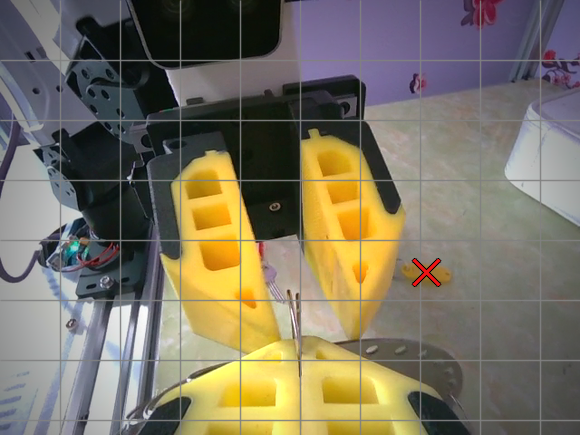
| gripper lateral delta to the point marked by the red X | right: 13.5 cm |
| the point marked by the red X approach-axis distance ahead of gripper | 23.4 cm |
